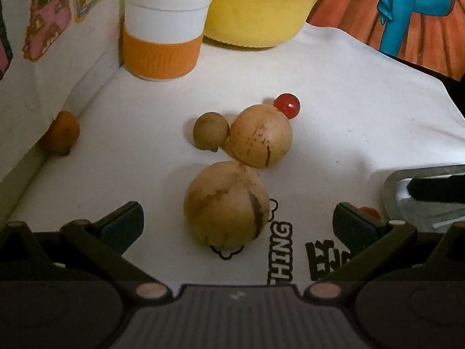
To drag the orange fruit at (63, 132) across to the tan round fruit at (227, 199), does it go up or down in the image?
Down

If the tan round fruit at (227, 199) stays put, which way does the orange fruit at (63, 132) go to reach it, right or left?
Right

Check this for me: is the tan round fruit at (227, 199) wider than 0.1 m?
No

